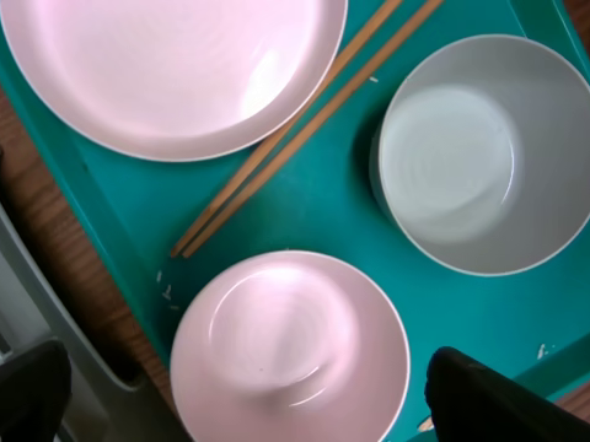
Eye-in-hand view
1. If the camera pans left, will the teal tray at column 564, row 307 drift toward the middle of the frame?
no
2. Bucketing x into two bins where bin 0 is the right half, which does the part of the white plate at column 173, row 79 fall in, column 0 or column 1?
column 1
